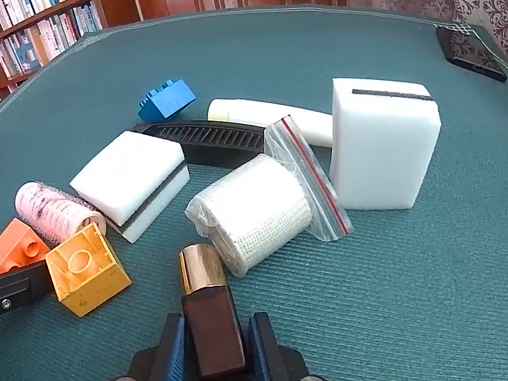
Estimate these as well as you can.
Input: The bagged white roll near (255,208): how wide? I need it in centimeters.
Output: 4.1 cm
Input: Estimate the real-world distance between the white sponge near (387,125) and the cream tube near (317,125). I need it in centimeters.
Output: 6.9 cm
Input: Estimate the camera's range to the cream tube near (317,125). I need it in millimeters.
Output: 175 mm
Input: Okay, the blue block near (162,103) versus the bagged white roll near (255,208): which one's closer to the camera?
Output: the bagged white roll
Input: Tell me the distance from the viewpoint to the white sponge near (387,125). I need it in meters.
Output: 0.110 m
